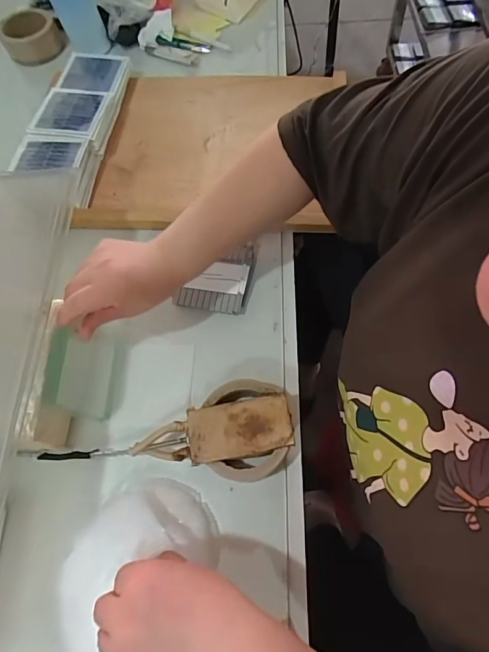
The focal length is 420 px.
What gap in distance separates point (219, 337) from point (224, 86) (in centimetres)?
43.3

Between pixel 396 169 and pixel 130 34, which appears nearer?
pixel 396 169

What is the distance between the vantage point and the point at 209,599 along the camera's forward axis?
0.999 feet

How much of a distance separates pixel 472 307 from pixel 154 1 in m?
0.795

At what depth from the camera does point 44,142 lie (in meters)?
0.592

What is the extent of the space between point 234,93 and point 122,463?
0.561 meters

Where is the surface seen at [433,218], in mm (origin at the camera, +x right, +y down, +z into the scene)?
(133, -75, 277)

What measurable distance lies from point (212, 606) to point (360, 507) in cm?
14.3

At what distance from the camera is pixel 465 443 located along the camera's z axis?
0.869 feet

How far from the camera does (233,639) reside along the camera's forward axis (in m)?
0.288

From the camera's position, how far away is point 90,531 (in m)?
0.418

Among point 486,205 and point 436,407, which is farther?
point 436,407

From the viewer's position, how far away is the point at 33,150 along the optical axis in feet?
1.936

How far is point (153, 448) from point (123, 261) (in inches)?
7.44

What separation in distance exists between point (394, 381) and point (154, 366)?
0.282m

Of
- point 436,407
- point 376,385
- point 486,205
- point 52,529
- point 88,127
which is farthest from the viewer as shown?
point 88,127

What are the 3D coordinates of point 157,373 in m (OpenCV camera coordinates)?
(-0.097, 0.052, 0.495)

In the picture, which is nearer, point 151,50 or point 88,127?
point 88,127

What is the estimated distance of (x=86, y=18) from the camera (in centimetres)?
69.4

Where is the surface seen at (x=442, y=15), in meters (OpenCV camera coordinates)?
(0.712, -1.110, 1.345)

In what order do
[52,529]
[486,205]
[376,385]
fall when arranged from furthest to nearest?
[52,529] > [376,385] > [486,205]

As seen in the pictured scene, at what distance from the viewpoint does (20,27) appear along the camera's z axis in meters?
0.778

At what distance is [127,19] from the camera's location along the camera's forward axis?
720mm
